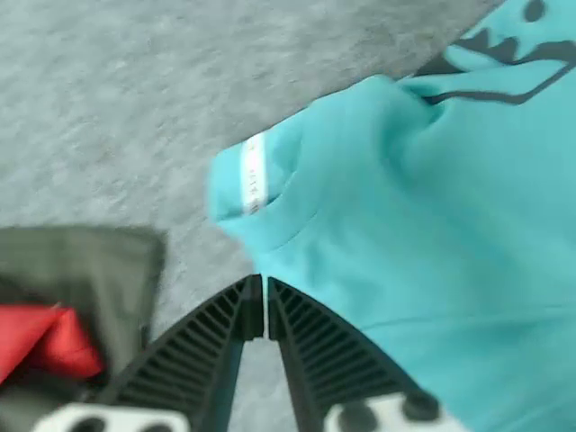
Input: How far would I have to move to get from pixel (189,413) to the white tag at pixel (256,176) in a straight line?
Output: 13.8cm
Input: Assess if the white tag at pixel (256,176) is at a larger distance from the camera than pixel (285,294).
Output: Yes
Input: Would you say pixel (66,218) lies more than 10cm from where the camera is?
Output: Yes
